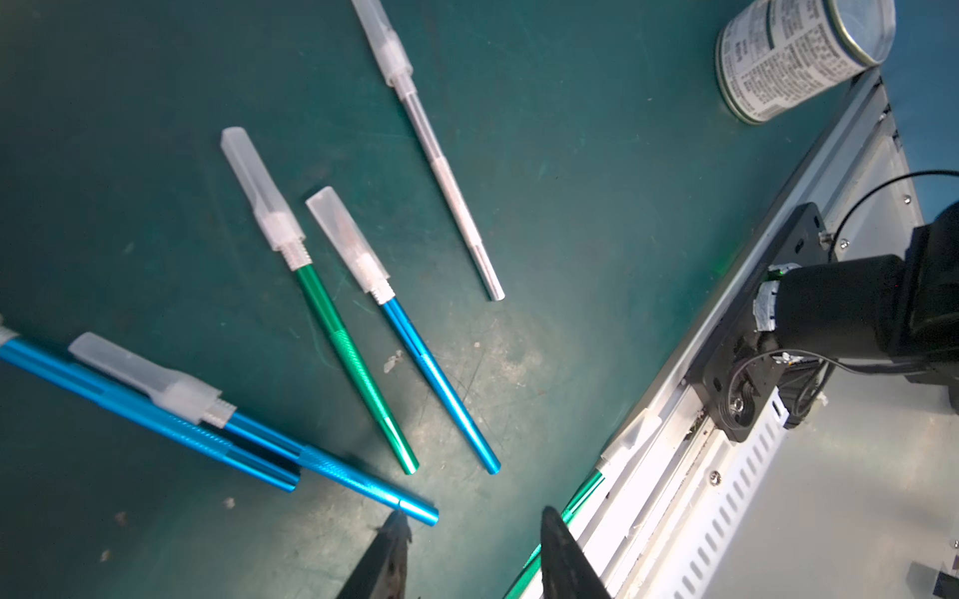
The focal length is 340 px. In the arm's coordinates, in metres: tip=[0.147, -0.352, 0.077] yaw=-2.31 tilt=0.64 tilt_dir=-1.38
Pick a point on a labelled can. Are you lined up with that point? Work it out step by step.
Labelled can: at (800, 56)
Where the gripper would land if lowered vertically: (418, 440)
Offset right in the picture ≈ 0.224 m
Offset up in the picture ≈ 0.201 m
Picture right, in the arm's axes = (cos(yaw), sin(yaw)) = (cos(-2.31), sin(-2.31)) = (-0.674, -0.739)
Picture up, in the arm's axes = (-sin(yaw), cos(yaw)) = (0.739, -0.674)
Move = offset right × picture right + offset up × picture up = 0.224 × (-0.674, -0.739) + 0.201 × (0.739, -0.674) = (-0.002, -0.301) m
Target = tip + move = (0.147, -0.352) + (-0.002, -0.301) = (0.145, -0.653) m
Length of the move = √((-0.002)² + (-0.301)²) = 0.301 m
Lined up (within 0.02 m)? 0.301 ≥ 0.02, so no
